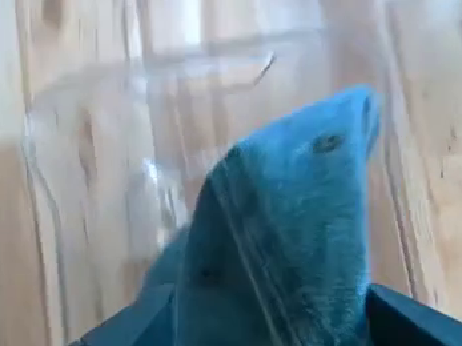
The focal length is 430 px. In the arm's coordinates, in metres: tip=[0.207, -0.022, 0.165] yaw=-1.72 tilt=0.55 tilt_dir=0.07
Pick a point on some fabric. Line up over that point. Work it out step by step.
Fabric: at (294, 280)
Where the gripper would land: (274, 300)
Error right in the picture: about 0.005 m
Error up in the picture: about 0.005 m
Picture right, in the arm's axes = (cos(yaw), sin(yaw)) = (cos(-1.72), sin(-1.72)) = (-0.149, -0.989)
Picture up, in the arm's axes = (-sin(yaw), cos(yaw)) = (0.989, -0.149)
Move = error right * picture right + error up * picture up = 0.005 * (-0.149, -0.989) + 0.005 * (0.989, -0.149) = (0.004, -0.006) m
Target = tip + move = (0.207, -0.022) + (0.004, -0.006) = (0.211, -0.028) m
Length of the move = sqrt(0.004^2 + (-0.006)^2) = 0.007 m
Lined up before moving (within 0.02 m)? 0.007 < 0.02, so yes
